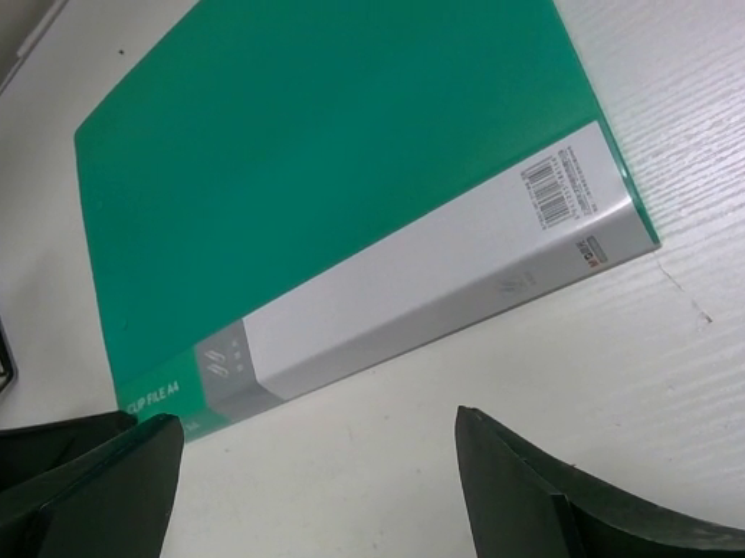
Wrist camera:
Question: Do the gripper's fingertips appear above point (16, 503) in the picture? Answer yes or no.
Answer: Yes.

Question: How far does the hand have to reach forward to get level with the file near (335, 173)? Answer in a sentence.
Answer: For the fingertips to be even with the file near (335, 173), the arm must advance 15.2 centimeters.

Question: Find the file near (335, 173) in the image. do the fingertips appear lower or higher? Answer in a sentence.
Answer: The fingertips are lower in the image.

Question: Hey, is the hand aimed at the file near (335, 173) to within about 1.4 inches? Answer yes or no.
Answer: Yes

